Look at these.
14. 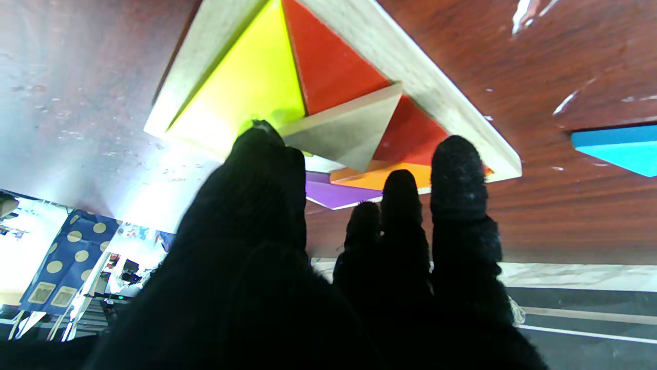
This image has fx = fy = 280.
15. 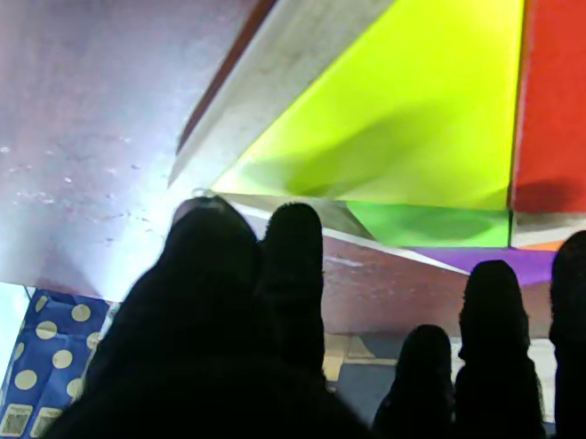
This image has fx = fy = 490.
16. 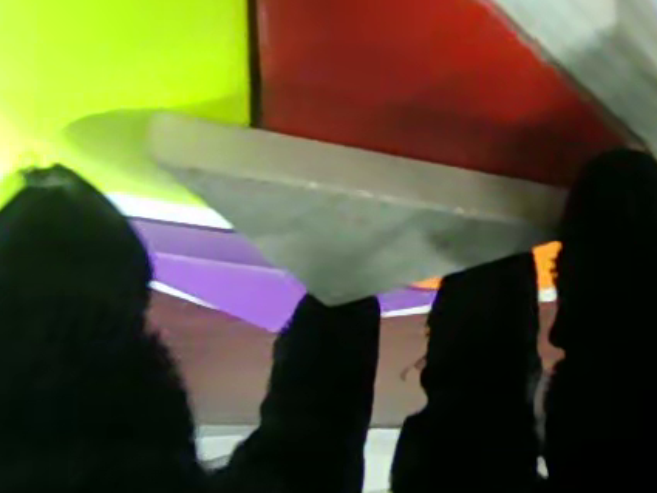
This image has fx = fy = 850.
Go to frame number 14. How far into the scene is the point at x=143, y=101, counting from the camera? 5.8 inches
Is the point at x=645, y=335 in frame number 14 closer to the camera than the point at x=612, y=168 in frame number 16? No
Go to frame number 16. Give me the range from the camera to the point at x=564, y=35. 3.7 inches
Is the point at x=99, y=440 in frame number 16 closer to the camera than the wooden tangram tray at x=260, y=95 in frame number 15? Yes
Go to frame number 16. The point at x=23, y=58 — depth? 4.2 inches
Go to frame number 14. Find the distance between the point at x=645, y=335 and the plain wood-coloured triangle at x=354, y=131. 17.1 inches
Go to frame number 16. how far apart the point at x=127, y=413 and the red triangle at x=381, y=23 2.0 inches
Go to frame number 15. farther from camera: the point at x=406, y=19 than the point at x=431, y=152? No
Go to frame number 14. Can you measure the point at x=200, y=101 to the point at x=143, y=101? 1.8 inches
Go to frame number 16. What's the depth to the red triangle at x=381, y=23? 3.7 inches
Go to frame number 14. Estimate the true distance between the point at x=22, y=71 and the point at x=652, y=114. 11.7 inches
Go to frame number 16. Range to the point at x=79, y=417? 2.8 inches
